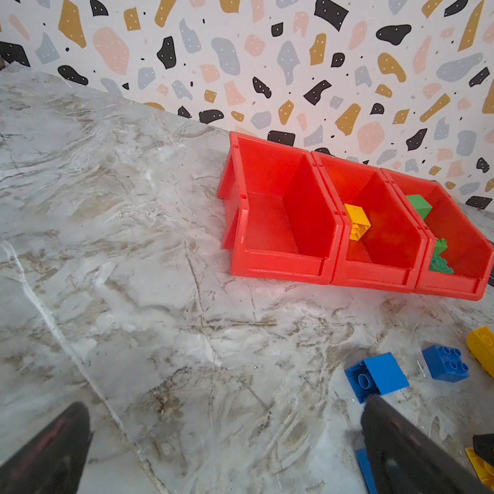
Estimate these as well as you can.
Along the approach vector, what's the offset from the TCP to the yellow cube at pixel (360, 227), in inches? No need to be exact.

13 in

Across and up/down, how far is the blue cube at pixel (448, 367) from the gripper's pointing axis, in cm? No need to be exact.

right by 25 cm; down by 15 cm

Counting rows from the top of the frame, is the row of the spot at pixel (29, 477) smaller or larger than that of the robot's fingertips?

larger

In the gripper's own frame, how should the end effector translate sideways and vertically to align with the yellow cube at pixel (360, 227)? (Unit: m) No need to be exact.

right by 0.20 m; down by 0.05 m

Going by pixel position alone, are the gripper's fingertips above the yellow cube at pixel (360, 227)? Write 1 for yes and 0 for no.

0

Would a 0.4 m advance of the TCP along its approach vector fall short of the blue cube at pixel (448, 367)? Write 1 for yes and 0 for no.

0

